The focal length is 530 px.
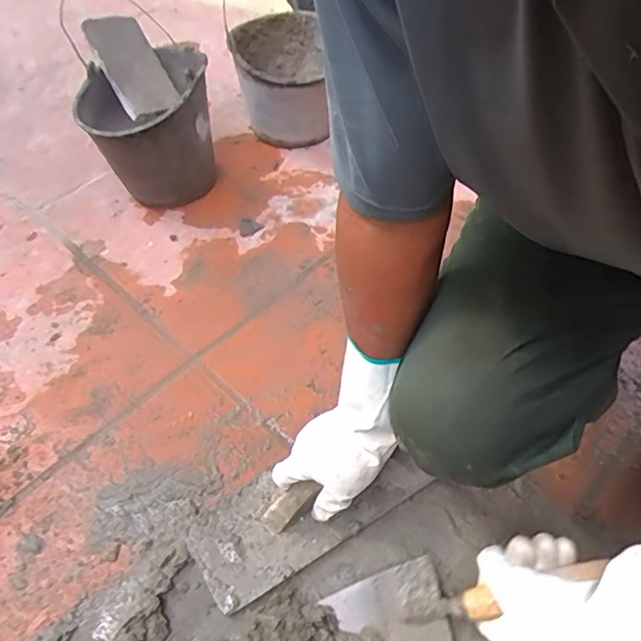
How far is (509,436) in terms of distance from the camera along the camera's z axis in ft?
1.309

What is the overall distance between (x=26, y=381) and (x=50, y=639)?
1.181 feet

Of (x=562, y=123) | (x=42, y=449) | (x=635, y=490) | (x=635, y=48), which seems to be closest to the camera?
(x=635, y=48)

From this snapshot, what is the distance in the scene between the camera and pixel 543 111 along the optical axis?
9.97 inches

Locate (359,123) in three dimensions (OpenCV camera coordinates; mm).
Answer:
(24, -121, 323)

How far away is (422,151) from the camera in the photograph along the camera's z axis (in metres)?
0.320

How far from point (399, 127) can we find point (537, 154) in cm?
7.8

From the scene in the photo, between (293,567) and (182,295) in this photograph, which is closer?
(293,567)

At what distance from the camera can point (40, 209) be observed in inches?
40.52

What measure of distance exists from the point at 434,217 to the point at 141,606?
48.2 cm

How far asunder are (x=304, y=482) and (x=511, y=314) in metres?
0.286

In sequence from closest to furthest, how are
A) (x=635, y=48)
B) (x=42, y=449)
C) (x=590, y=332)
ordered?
(x=635, y=48) < (x=590, y=332) < (x=42, y=449)

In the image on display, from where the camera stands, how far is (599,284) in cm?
41.8

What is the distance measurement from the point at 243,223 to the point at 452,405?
2.136 feet

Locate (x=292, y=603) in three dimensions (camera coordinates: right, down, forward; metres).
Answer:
(-0.028, 0.283, 0.528)

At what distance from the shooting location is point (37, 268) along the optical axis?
930 millimetres

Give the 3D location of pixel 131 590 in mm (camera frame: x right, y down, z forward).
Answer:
(-198, 284, 555)

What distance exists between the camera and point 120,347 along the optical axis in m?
0.796

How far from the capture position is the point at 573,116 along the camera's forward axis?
0.249 m

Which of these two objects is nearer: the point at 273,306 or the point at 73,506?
the point at 73,506

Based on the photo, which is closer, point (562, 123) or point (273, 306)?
point (562, 123)

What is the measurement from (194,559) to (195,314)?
380mm

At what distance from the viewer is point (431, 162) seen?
1.078 ft
